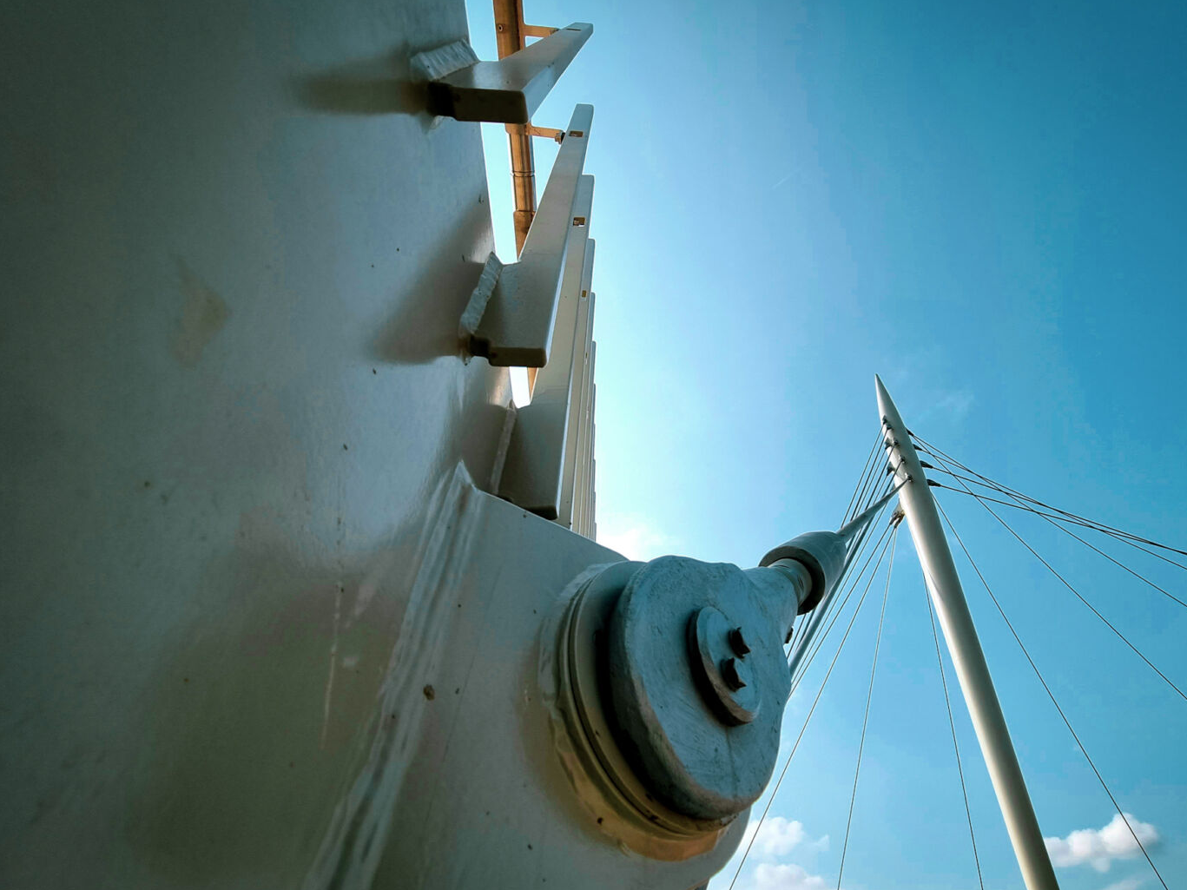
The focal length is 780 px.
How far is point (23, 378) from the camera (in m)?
0.64
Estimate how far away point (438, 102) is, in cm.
139.1
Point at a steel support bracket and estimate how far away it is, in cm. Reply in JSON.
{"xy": [537, 274], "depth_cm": 173.9}
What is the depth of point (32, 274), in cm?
64.9
